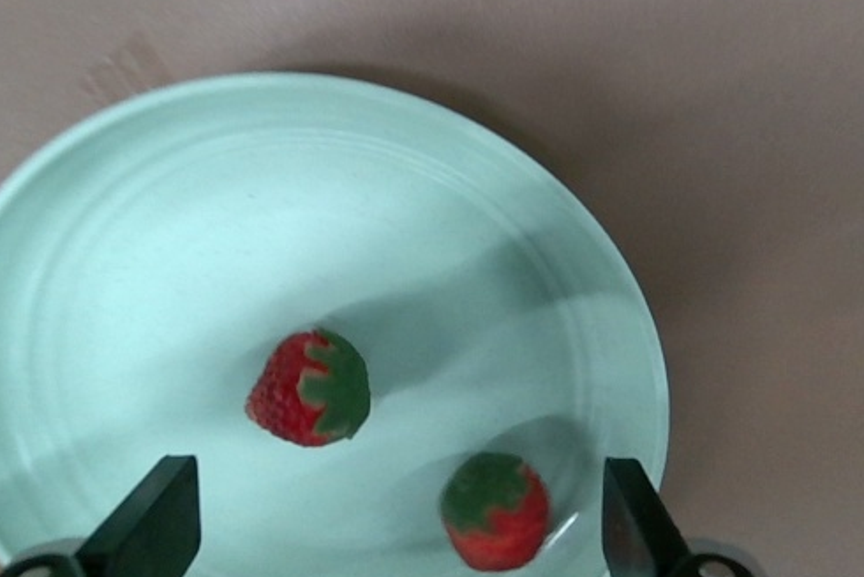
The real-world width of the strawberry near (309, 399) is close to 30 mm.
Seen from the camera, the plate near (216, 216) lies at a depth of 185 mm.
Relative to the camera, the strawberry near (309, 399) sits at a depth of 178 mm.
